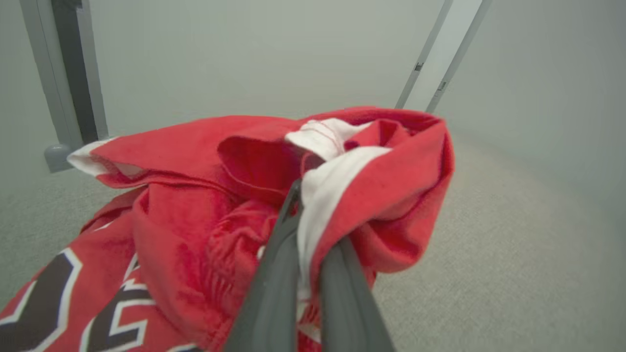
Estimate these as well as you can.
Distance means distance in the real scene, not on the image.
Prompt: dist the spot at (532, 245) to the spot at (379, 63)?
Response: 29.8 inches or so.

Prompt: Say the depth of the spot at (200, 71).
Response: It's roughly 20.0 inches from the lens.

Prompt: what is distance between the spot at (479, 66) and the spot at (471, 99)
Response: Somewhere around 4.4 inches.

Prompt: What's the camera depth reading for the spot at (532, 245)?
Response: 12.3 inches from the camera.

